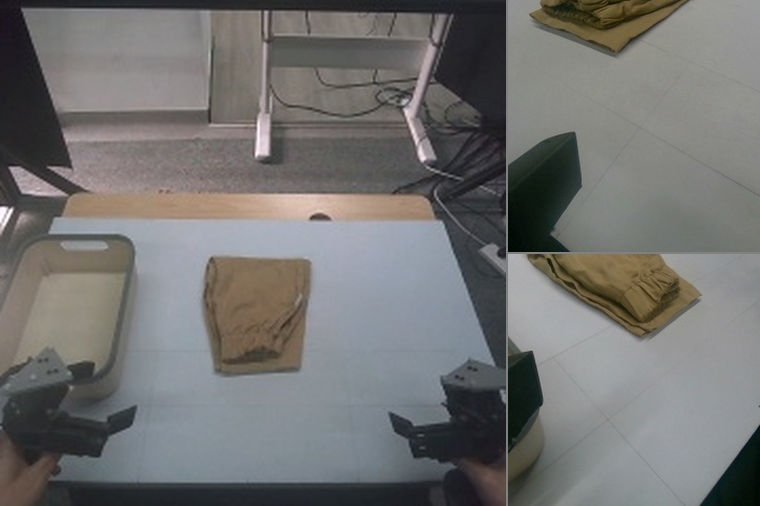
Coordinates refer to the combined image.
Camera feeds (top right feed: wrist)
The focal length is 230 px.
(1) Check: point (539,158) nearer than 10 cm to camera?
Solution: yes
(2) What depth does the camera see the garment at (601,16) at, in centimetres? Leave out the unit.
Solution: 26
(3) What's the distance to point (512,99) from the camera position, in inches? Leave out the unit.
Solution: 10
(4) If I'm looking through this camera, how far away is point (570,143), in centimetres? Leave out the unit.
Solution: 9
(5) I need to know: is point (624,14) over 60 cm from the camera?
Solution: no
